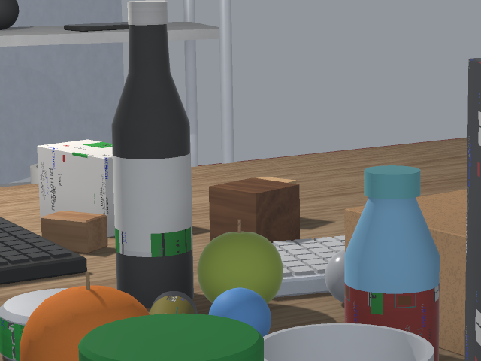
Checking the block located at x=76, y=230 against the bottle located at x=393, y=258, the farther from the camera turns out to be the block.
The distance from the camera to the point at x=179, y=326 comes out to 544 millimeters.
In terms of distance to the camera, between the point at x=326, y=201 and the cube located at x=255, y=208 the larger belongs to the point at x=326, y=201.
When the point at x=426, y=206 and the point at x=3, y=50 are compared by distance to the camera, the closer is the point at x=426, y=206.
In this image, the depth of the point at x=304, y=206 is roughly 1405 millimeters.
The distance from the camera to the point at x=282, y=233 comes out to 1194 millimeters.
